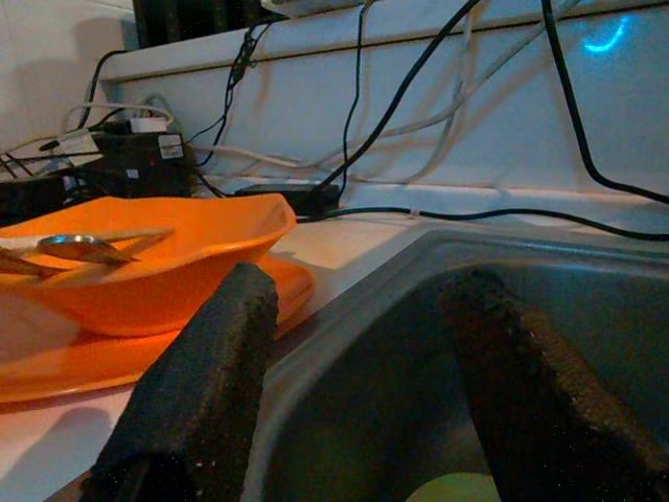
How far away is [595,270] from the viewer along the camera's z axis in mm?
339

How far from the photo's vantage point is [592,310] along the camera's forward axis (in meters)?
0.342

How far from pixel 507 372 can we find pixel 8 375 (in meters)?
0.240

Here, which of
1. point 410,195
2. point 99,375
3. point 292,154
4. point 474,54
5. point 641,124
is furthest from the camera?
point 292,154

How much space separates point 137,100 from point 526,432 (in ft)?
2.614

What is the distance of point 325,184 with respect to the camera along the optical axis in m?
0.483

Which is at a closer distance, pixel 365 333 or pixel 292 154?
pixel 365 333

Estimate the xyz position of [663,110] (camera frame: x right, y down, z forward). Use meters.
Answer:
(0.274, -0.114, 0.348)

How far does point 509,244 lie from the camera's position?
15.14 inches

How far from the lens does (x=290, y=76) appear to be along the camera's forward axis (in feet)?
1.754

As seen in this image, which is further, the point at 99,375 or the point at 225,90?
the point at 225,90

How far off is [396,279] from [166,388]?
0.277 m

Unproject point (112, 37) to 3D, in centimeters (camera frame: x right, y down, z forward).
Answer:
(-39.7, -37.2, 73.8)

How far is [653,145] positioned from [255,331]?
0.416 m

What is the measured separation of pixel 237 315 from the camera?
75 millimetres

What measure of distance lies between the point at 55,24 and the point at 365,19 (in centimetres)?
54.2

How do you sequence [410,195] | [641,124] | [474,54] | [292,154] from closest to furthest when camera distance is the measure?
[641,124] < [474,54] < [410,195] < [292,154]

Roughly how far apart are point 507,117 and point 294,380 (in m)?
0.346

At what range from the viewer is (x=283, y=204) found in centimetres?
30.4

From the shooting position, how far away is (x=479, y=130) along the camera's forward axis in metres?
0.436

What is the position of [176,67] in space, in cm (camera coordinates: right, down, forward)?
(-24.2, -27.1, 63.1)

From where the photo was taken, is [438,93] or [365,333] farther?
[438,93]

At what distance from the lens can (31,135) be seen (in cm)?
65.7
